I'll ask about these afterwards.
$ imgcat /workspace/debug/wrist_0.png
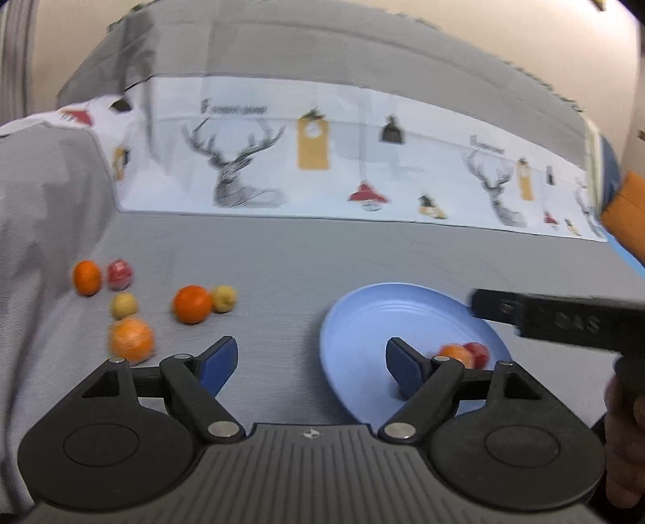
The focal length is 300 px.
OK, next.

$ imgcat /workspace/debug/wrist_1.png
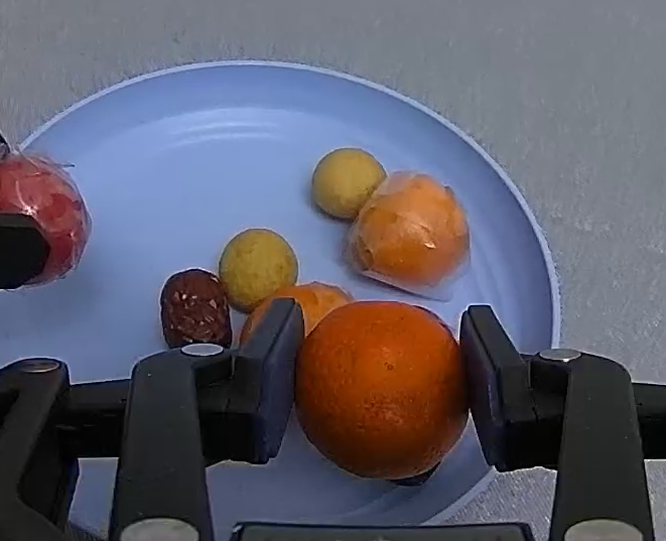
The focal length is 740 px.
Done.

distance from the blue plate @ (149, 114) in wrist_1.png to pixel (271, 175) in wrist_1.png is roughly 55 mm
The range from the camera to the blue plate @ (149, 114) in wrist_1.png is 289 mm.
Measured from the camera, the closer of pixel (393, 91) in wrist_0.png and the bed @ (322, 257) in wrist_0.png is the bed @ (322, 257) in wrist_0.png.
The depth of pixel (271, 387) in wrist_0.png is 225 mm.
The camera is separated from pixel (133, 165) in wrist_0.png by 438 mm.
